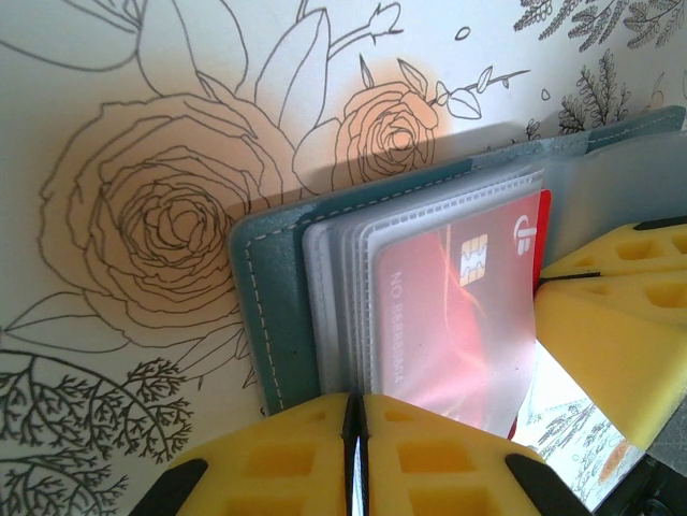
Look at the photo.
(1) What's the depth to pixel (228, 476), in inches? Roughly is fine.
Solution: 2
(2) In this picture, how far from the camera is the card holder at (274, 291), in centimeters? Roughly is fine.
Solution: 8
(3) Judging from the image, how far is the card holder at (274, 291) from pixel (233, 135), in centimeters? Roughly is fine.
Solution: 3
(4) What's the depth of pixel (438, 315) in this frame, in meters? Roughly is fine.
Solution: 0.09
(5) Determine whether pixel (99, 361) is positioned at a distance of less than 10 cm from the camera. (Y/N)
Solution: Y
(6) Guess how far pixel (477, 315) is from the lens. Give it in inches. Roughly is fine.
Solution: 4
